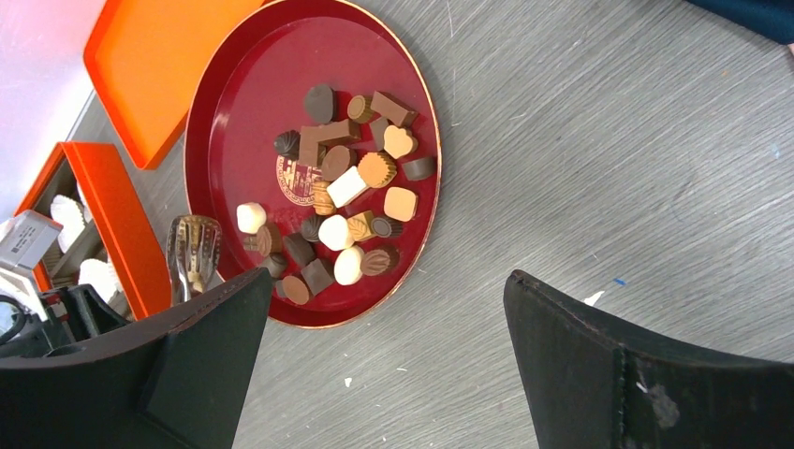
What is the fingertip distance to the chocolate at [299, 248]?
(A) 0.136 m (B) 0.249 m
(B)
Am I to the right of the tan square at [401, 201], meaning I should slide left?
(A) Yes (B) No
(B)
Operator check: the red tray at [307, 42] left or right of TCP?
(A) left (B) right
(A)
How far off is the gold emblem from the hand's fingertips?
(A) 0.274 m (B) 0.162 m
(A)
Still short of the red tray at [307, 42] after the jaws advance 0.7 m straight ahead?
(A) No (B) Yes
(A)
